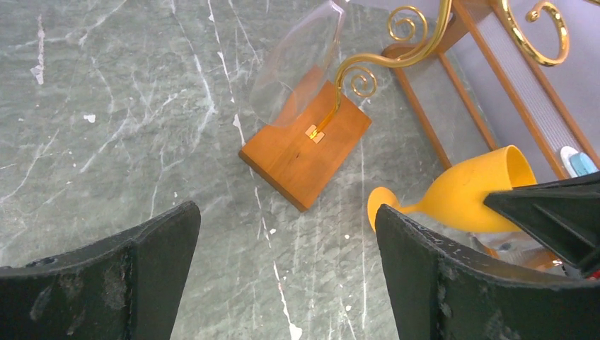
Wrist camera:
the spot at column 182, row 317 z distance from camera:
32.2 centimetres
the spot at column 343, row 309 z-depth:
39.6 centimetres
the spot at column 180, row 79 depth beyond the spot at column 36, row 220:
12.5 centimetres
